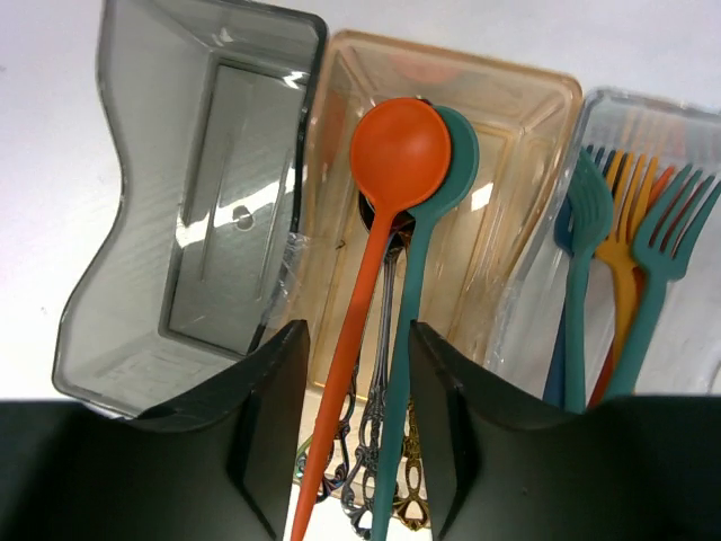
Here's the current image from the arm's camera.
Distance check: which is closer to the gripper's fingertips, the smoky dark grey bin at (123, 248) or the teal spoon at (460, 141)?
Answer:
teal spoon
Compared with the orange spoon at (398, 153), which side is the smoky dark grey bin at (123, 248) on in the image, left or right?
Answer:
left
Without touching the camera, which way should the orange-tan bin at (518, 124) be moved sideways so that it's centred horizontally in the frame?
Answer:
left
